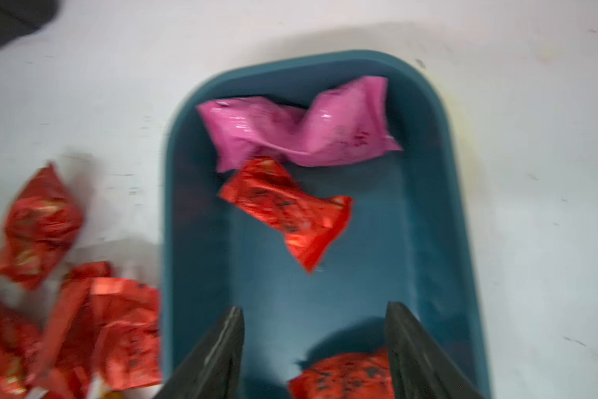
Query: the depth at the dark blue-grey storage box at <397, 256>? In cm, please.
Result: 19.8
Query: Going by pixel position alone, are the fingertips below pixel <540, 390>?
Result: no
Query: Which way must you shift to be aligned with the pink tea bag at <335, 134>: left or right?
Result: right
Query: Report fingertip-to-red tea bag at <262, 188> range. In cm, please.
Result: 10.4
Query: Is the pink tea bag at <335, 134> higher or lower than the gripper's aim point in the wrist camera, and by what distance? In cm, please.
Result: 3.3 up
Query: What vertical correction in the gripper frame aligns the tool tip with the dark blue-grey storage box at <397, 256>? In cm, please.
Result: 5.5 down
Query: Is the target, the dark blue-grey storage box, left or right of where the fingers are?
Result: right
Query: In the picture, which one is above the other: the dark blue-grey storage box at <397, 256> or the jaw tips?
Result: the dark blue-grey storage box at <397, 256>
